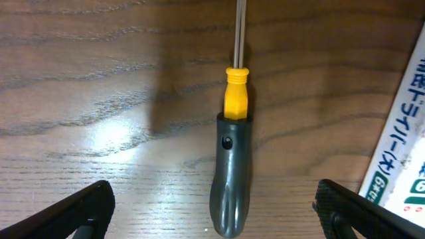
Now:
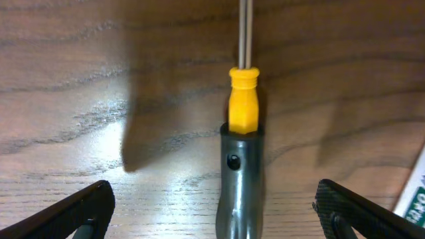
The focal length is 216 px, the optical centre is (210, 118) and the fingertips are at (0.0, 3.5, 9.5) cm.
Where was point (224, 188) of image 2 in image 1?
[218, 166]
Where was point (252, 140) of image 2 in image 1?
[242, 124]
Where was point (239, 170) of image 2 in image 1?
[231, 149]
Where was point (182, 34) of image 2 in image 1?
[190, 39]
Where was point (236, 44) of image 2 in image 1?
[232, 49]
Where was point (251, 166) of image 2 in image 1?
[241, 146]
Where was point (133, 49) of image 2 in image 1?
[150, 49]
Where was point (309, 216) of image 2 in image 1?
[290, 199]
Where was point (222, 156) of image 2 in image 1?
[217, 139]
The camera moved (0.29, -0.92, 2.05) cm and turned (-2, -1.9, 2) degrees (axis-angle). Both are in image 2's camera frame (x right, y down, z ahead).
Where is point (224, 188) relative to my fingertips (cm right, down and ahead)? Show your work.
Match in image 1: (218, 166)
Lens distortion: small
Corrected for the turn = (218, 166) rotated by (2, 1.9, -2) degrees = (227, 158)
Disparity in y = 158 - 188 = -30 px
Pixels from centre = 158 - 118 = 40 px
Depth = (focal length × move down - pixels from centre × move ahead) / disparity = (216 × (-0.92) - 40 × 2.05) / (-30) = (-198.72 - 82) / (-30) = -280.72 / (-30) = 9.4 cm
Right of the camera = (x - centre x) × depth / focal length = (224 - 210) × 9.4 / 216 = 0.6 cm
Down from the camera = (y - centre y) × depth / focal length = (188 - 118) × 9.4 / 216 = 3.0 cm
Offset = (right, down, depth) - fingertips = (0.6, 3.0, 9.4) - (0.0, 3.5, 9.5) = (0.6, -0.5, -0.1) cm
Between the fingers? yes
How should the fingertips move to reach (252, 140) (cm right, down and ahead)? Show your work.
Match in image 1: (242, 124)
Lens distortion: small
Corrected for the turn = (242, 124) rotated by (2, 1.9, -2) degrees = (249, 115)
Disparity in y = 115 - 140 = -25 px
Pixels from centre = 115 - 118 = -3 px
Depth = (focal length × move down - pixels from centre × move ahead) / disparity = (216 × (-0.92) - (-3) × 2.05) / (-25) = (-198.72 - (-6.15)) / (-25) = -192.57 / (-25) = 7.7 cm
Right of the camera = (x - centre x) × depth / focal length = (252 - 210) × 7.7 / 216 = 1.5 cm
Down from the camera = (y - centre y) × depth / focal length = (140 - 118) × 7.7 / 216 = 0.8 cm
Offset = (right, down, depth) - fingertips = (1.5, 0.8, 7.7) - (0.0, 3.5, 9.5) = (1.5, -2.7, -1.8) cm
Between the fingers? no
